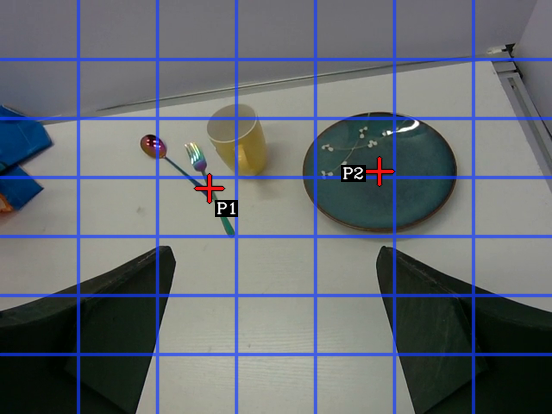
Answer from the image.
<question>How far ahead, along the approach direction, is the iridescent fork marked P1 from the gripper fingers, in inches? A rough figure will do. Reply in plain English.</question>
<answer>About 12 inches, forward only.</answer>
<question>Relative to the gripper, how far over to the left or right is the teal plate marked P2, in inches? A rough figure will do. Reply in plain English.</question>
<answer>Looks like 6 inches right.</answer>
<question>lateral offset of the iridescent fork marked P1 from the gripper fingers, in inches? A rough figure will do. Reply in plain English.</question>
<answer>That's 4 inches left.</answer>
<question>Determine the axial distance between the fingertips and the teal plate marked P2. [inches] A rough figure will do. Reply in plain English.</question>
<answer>Close to 11 inches.</answer>
